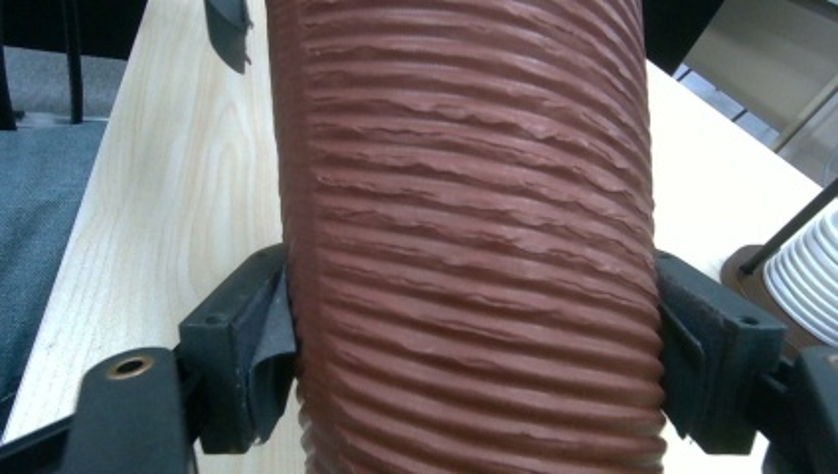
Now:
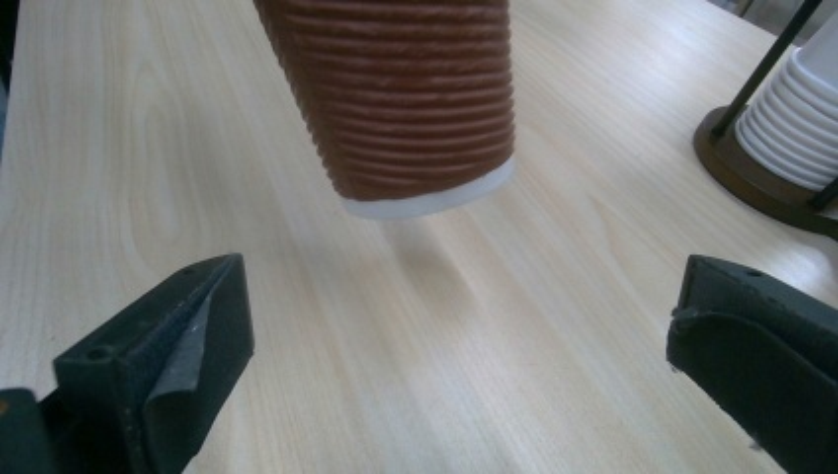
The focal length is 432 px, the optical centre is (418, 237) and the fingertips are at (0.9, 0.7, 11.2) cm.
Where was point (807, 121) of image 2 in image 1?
[833, 280]
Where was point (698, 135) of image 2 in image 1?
[726, 268]
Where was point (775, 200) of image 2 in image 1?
[795, 349]
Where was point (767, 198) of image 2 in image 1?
[790, 346]
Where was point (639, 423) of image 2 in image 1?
out of view
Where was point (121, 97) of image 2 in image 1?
[204, 130]
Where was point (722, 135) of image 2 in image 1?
[750, 273]
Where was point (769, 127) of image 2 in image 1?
[797, 277]
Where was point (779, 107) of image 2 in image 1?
[808, 260]
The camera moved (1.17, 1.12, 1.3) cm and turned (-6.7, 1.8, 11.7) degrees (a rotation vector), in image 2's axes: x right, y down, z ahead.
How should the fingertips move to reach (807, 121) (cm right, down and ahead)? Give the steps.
Same point in image 1: (833, 280)
Lens distortion: small
Corrected for the turn = (833, 280) rotated by (6.7, -1.8, -11.7) degrees = (805, 148)
Disparity in y = 148 − 121 = 27 px
Pixels from centre = 148 − 237 = -89 px
Depth = (focal length × move down − pixels from centre × move ahead) / disparity = (432 × 1.12 − (-89) × 1.3) / 27 = (483.84 − (-115.7)) / 27 = 599.54 / 27 = 22.2 cm
Right of the camera ≈ 20.2 cm
Down from the camera ≈ -6.0 cm
Offset = (right, down, depth) − fingertips = (20.2, -6.0, 22.2) − (0.9, 0.7, 11.2) = (19.3, -6.7, 11.0) cm
Between the fingers? no
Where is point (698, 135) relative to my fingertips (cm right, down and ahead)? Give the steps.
Same point in image 1: (726, 268)
Lens distortion: small
Corrected for the turn = (726, 268) rotated by (6.7, -1.8, -11.7) degrees = (703, 157)
Disparity in y = 157 − 135 = 22 px
Pixels from centre = 157 − 237 = -80 px
Depth = (focal length × move down − pixels from centre × move ahead) / disparity = (432 × 1.12 − (-80) × 1.3) / 22 = (483.84 − (-104)) / 22 = 587.84 / 22 = 26.7 cm
Right of the camera ≈ 17.5 cm
Down from the camera ≈ -6.4 cm
Offset = (right, down, depth) − fingertips = (17.5, -6.4, 26.7) − (0.9, 0.7, 11.2) = (16.6, -7.1, 15.5) cm
Between the fingers? no
